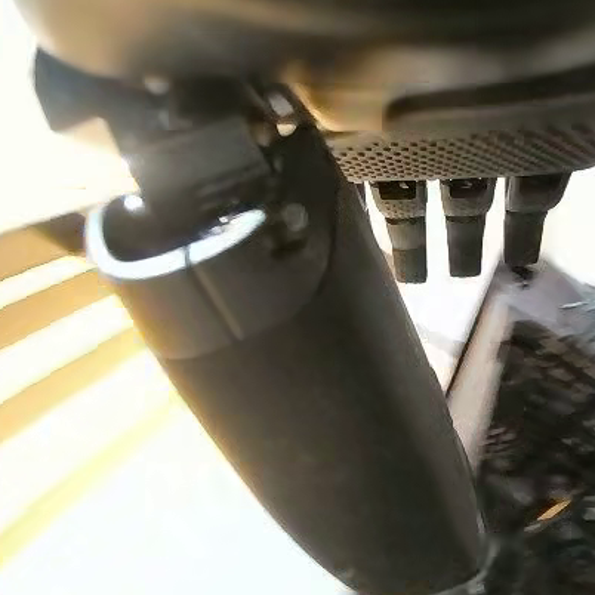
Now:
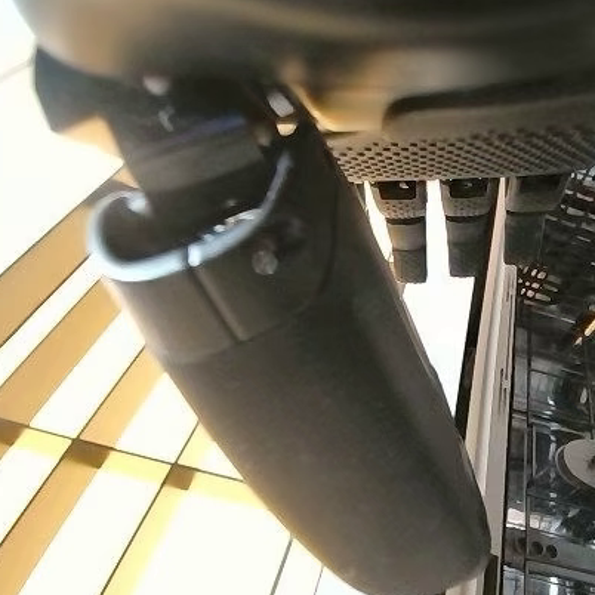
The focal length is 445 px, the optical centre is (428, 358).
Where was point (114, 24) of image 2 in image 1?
on the gripper
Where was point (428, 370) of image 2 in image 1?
on the gripper
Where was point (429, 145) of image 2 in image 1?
on the gripper
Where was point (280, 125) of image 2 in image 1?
on the gripper
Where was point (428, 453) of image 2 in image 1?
on the gripper
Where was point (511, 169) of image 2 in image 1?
on the gripper
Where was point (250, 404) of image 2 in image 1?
on the gripper
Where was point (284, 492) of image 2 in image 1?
on the gripper
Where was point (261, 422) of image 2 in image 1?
on the gripper
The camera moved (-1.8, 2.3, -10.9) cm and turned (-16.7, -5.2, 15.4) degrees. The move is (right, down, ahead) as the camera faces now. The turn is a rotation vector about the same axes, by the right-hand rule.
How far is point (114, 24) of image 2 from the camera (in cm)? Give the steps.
In image 1: it moves with the camera, so can't triangulate
Depth by eye ≈ 3.9 cm
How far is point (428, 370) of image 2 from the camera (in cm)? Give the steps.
In image 1: it moves with the camera, so can't triangulate
Depth by eye ≈ 6.8 cm
